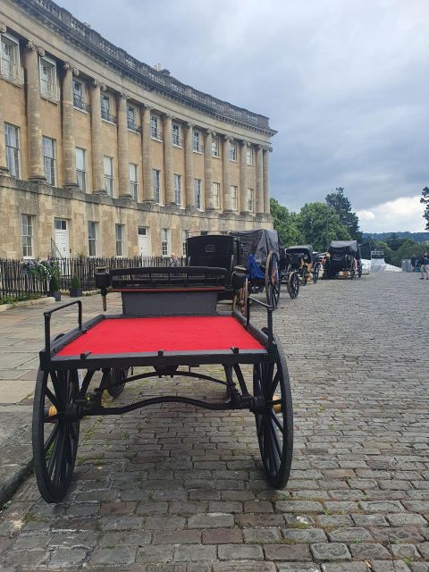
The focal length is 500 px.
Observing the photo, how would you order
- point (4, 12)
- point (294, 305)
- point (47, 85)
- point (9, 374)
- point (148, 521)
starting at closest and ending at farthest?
point (148, 521) → point (9, 374) → point (294, 305) → point (4, 12) → point (47, 85)

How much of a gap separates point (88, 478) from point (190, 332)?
4.76ft

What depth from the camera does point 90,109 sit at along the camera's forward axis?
3272 cm

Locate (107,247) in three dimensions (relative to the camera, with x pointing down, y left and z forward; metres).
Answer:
(-2.61, 7.18, 33.34)

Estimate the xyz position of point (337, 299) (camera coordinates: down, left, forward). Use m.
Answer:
(0.56, -5.00, 20.19)

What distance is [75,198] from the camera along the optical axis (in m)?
29.4

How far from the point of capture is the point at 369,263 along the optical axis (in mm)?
57125

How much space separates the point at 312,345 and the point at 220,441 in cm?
538

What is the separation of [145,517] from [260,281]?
42.4ft

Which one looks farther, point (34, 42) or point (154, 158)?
point (154, 158)

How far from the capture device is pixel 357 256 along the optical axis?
3928 centimetres

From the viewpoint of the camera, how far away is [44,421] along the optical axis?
3.40 metres

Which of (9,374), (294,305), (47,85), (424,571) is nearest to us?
(424,571)

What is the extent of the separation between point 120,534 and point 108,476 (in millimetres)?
897

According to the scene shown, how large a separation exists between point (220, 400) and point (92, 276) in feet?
64.9

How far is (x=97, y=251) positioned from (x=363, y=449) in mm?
29917

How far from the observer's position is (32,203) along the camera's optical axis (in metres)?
25.5

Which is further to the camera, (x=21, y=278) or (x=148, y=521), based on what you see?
(x=21, y=278)

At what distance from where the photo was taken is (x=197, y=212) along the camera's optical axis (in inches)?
1801

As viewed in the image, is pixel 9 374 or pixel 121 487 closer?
pixel 121 487

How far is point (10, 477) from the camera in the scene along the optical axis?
12.3 ft

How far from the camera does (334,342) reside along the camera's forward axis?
10.1m

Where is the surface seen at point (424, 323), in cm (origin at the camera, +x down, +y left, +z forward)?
(97, -549, 1293)
